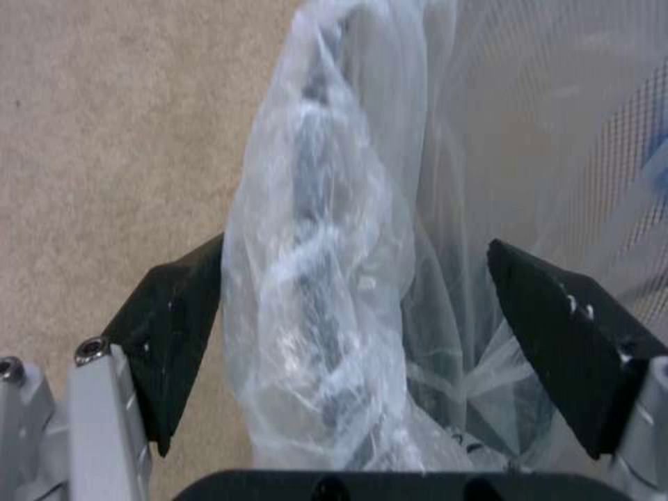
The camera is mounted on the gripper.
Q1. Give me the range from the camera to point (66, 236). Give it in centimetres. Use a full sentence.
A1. Point (66, 236) appears at a camera distance of 36.5 centimetres.

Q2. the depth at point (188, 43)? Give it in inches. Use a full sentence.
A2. The z-distance from the camera to point (188, 43) is 17.5 inches.

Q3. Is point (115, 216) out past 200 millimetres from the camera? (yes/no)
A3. Yes

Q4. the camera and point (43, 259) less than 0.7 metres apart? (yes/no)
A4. Yes

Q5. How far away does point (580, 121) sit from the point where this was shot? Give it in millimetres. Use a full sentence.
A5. The distance between the lens and point (580, 121) is 187 millimetres.

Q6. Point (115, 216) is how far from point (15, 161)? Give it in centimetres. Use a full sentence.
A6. As the crow flies, point (15, 161) to point (115, 216) is 15.0 centimetres.

